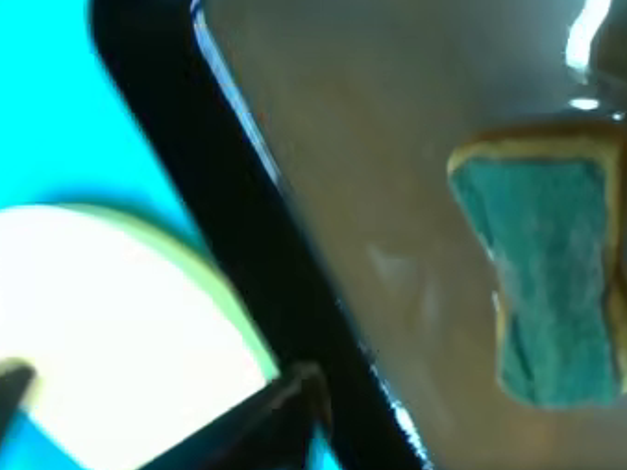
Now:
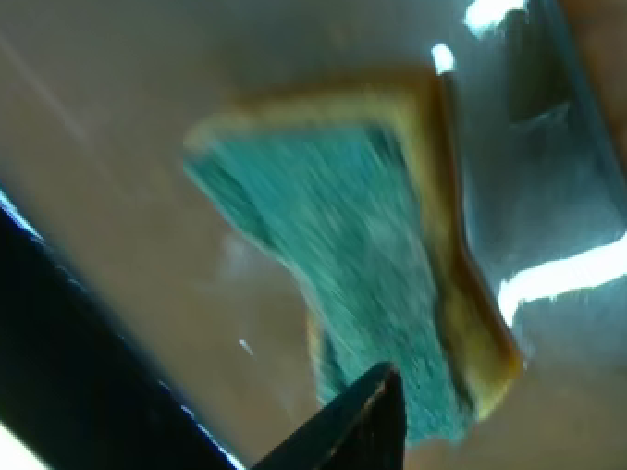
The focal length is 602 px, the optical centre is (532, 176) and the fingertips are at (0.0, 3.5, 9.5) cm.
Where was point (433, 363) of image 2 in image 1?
[596, 342]
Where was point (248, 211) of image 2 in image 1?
[481, 216]
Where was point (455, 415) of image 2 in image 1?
[610, 385]
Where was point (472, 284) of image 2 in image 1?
[625, 286]
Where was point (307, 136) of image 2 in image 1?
[541, 166]
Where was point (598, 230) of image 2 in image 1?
out of view
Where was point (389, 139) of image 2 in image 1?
[597, 174]
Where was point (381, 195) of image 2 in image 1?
[584, 212]
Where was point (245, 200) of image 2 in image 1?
[480, 207]
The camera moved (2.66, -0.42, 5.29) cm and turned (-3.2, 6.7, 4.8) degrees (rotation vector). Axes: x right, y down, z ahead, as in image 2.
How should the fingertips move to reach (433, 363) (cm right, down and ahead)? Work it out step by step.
In image 1: (596, 342)
Lens distortion: small
Without the rotation = (596, 342) rotated by (3.2, -6.7, -4.8) degrees = (537, 302)
Shift in x = 537 − 433 = 104 px
Pixels from centre = 537 − 532 = 5 px
Depth = (focal length × move right − pixels from centre × move ahead) / shift = (602 × 2.66 − 5 × 5.29) / 104 = (1601.32 − 26.45) / 104 = 1574.87 / 104 = 15.1 cm
Right of the camera = (x − centre x) × depth / focal length = (433 − 532) × 15.1 / 602 = -2.5 cm
Down from the camera = (y − centre y) × depth / focal length = (363 − 176) × 15.1 / 602 = 4.7 cm
From the fingertips = (right, down, depth) − fingertips = (-2.5, 4.7, 15.1) − (0.0, 3.5, 9.5) = (-2.5, 1.2, 5.6) cm
Between the fingers? no
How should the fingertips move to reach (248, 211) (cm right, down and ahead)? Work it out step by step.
In image 1: (481, 216)
Lens distortion: small
Without the rotation = (481, 216) rotated by (3.2, -6.7, -4.8) degrees = (412, 190)
Shift in x = 412 − 248 = 164 px
Pixels from centre = 412 − 532 = -120 px
Depth = (focal length × move right − pixels from centre × move ahead) / shift = (602 × 2.66 − (-120) × 5.29) / 164 = (1601.32 − (-634.8)) / 164 = 2236.12 / 164 = 13.6 cm
Right of the camera = (x − centre x) × depth / focal length = (248 − 532) × 13.6 / 602 = -6.4 cm
Down from the camera = (y − centre y) × depth / focal length = (211 − 176) × 13.6 / 602 = 0.8 cm
From the fingertips = (right, down, depth) − fingertips = (-6.4, 0.8, 13.6) − (0.0, 3.5, 9.5) = (-6.4, -2.7, 4.1) cm
Between the fingers? no
